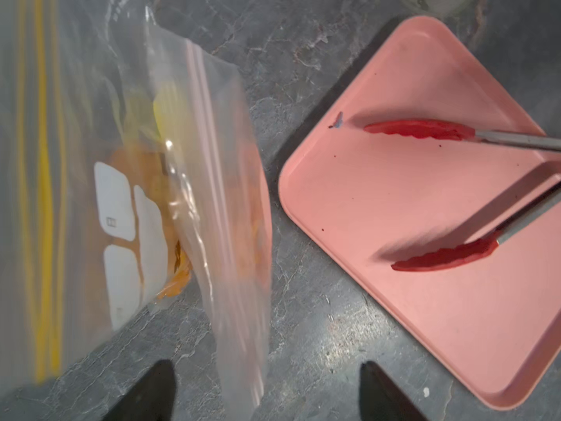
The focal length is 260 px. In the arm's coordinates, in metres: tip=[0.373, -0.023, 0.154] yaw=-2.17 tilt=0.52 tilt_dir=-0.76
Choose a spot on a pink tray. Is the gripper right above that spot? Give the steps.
Pink tray: at (388, 198)
Spot straight below the gripper: (249, 295)
Gap right in the picture ≈ 0.129 m
Gap up in the picture ≈ 0.082 m
Picture right, in the arm's axes = (cos(yaw), sin(yaw)) = (cos(-2.17), sin(-2.17)) = (-0.564, -0.826)
Picture up, in the arm's axes = (-sin(yaw), cos(yaw)) = (0.826, -0.564)
Move = gap right × picture right + gap up × picture up = 0.129 × (-0.564, -0.826) + 0.082 × (0.826, -0.564) = (-0.005, -0.153) m
New position = tip + move = (0.373, -0.023) + (-0.005, -0.153) = (0.368, -0.176) m
Length of the move = √((-0.005)² + (-0.153)²) = 0.153 m
Lined up (within 0.02 m)? 0.153 ≥ 0.02, so no
